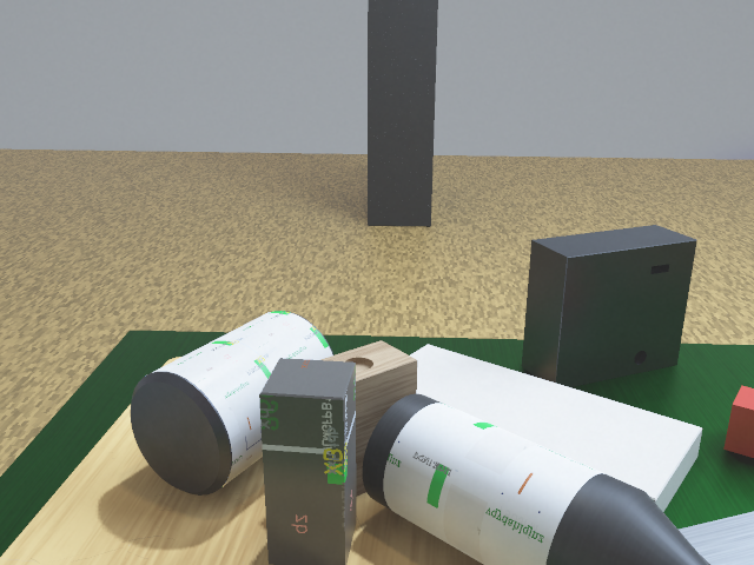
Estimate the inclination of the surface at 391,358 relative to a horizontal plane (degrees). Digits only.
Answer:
0
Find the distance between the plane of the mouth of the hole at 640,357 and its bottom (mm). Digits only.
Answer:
5
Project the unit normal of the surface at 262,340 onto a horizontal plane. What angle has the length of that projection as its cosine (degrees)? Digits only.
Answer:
73
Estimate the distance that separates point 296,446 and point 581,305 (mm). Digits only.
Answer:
260
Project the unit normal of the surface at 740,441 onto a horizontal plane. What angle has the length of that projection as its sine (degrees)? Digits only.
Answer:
90
